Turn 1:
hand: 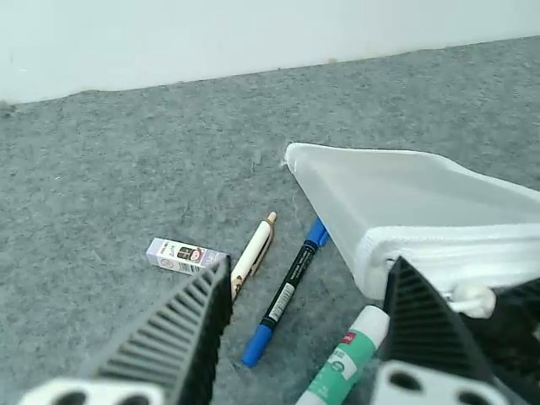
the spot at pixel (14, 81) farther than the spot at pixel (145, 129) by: 3 inches
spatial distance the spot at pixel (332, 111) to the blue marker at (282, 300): 8 inches
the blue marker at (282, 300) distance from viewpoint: 10 inches
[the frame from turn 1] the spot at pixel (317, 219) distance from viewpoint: 11 inches
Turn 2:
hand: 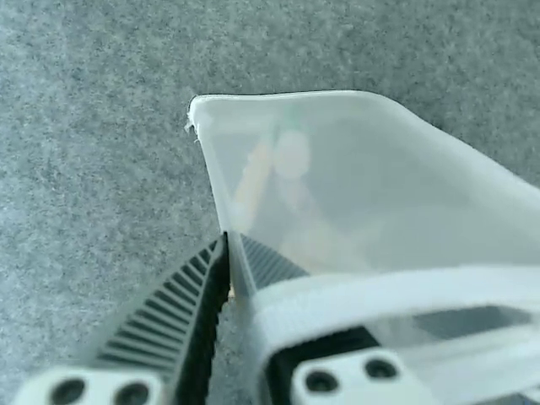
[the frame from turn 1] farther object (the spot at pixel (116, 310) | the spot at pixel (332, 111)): The spot at pixel (332, 111)
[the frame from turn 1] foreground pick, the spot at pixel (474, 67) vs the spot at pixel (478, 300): The spot at pixel (478, 300)
